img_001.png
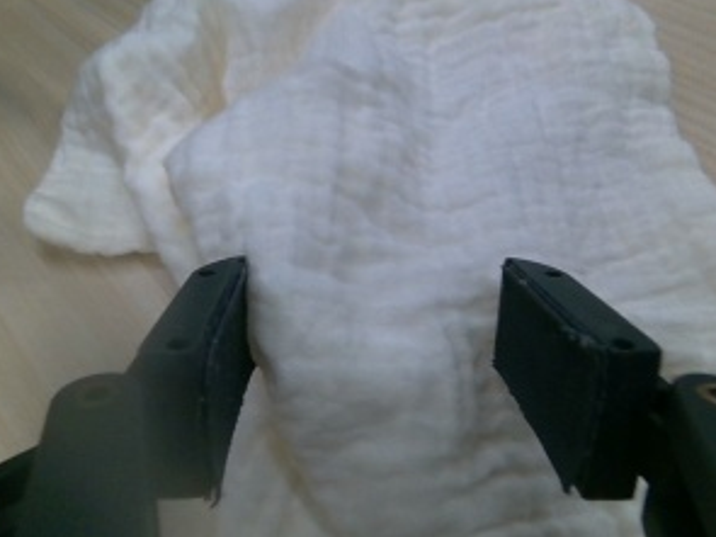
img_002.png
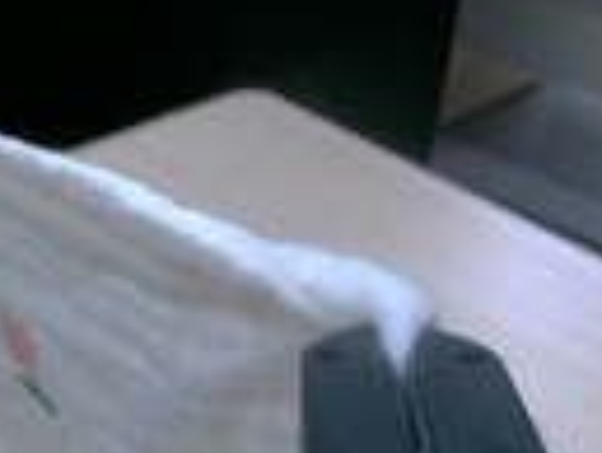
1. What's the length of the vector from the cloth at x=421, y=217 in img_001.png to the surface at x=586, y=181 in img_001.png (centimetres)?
The surface at x=586, y=181 in img_001.png lies at a distance from the cloth at x=421, y=217 in img_001.png of about 4 cm.
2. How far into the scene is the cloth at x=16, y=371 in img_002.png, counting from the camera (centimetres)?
From where the picture was taken, the cloth at x=16, y=371 in img_002.png is about 18 cm away.
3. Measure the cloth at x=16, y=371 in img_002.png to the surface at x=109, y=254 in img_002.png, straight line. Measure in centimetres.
The distance separating the cloth at x=16, y=371 in img_002.png and the surface at x=109, y=254 in img_002.png is roughly 3 cm.
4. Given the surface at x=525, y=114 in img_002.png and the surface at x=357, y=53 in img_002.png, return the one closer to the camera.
The nearer to the camera, of the surface at x=525, y=114 in img_002.png and the surface at x=357, y=53 in img_002.png, is the surface at x=357, y=53 in img_002.png.
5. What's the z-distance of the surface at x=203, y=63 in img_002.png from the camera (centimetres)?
In camera coordinates, the surface at x=203, y=63 in img_002.png has a depth of 123 cm.
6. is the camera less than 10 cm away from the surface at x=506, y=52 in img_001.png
No
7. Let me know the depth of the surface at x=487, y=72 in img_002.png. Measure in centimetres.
Seen from the camera, the surface at x=487, y=72 in img_002.png lies at a depth of 225 cm.
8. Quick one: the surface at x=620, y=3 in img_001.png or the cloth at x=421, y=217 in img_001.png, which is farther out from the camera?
Comparing how far the cloth at x=421, y=217 in img_001.png and the surface at x=620, y=3 in img_001.png are from the camera, the farther is the surface at x=620, y=3 in img_001.png.
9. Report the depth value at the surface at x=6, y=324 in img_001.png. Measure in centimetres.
Measured from the camera, the surface at x=6, y=324 in img_001.png is 15 cm away.
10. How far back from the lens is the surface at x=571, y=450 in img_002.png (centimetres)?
The depth of the surface at x=571, y=450 in img_002.png is 46 cm.
